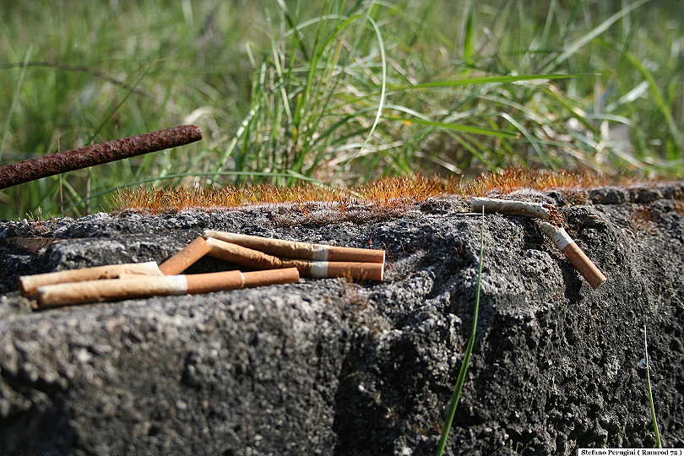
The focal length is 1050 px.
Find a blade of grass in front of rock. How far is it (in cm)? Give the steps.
Pixel: (650, 394)
Endpoints: (643, 325), (659, 447)
Size in the image = √((659 − 643)² + (447 − 325)²) = 123 px
True size ≈ 4.2 cm
Depth = focal length × true size / size in the image = 1050 × 4.2 / 123 = 35.9 cm
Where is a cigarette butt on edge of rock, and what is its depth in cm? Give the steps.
Pixel: (158, 285)
Endpoints: (39, 295), (297, 275)
Size in the image = √((297 − 39)² + (295 − 275)²) = 259 px
True size ≈ 7.8 cm
Depth = focal length × true size / size in the image = 1050 × 7.8 / 259 = 31.6 cm
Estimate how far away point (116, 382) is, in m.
0.286
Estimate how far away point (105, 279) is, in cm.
31.3
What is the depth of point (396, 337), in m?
0.328
